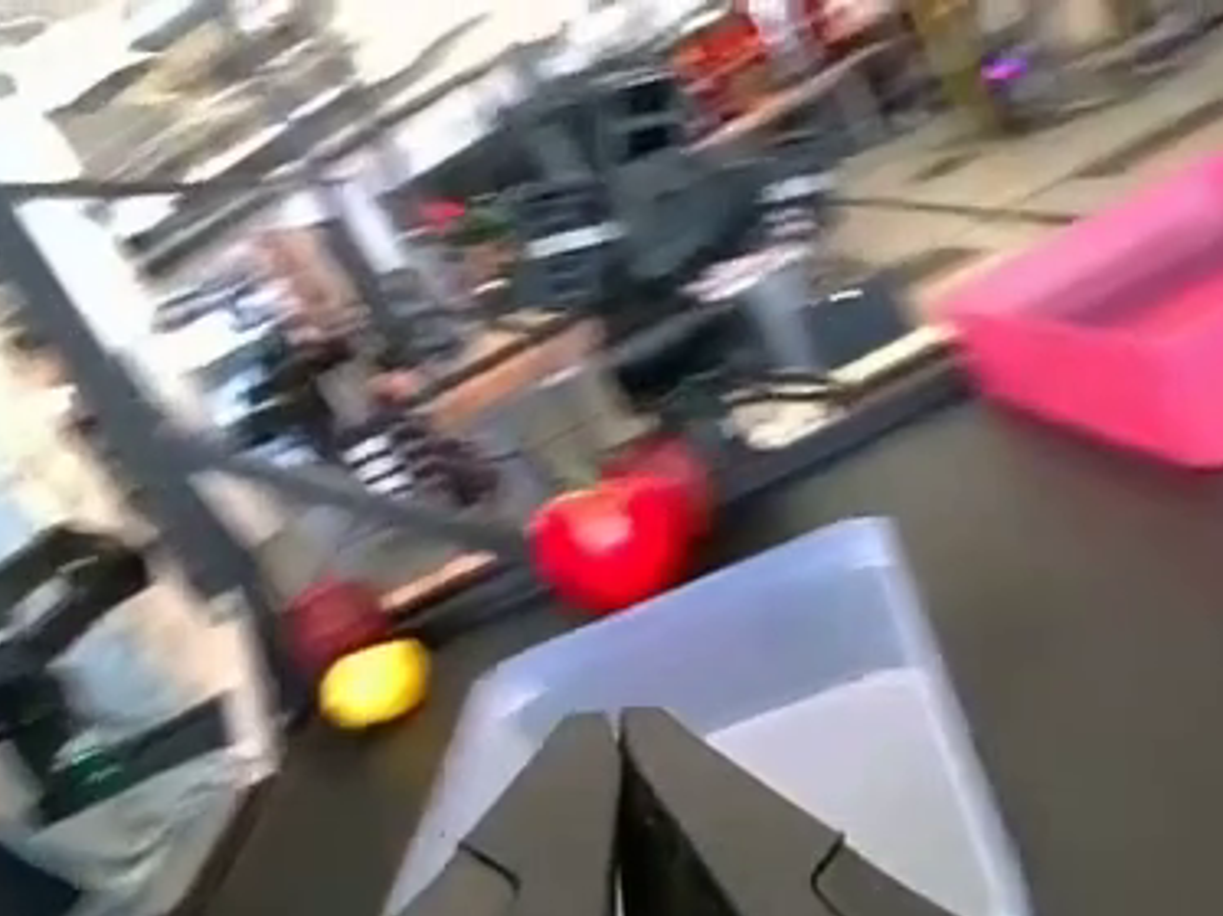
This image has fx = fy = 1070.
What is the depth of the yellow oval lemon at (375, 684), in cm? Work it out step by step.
Actual span ≈ 7.0 cm
Edges: (323, 698), (427, 672)
Apparent span = √((427 − 323)² + (698 − 672)²) = 107 px
Depth = focal length × actual span ÷ apparent span = 1070 × 7.0 ÷ 107 = 70.0 cm
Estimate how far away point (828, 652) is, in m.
0.462
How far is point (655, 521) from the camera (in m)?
0.671
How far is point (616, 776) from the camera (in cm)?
8.9
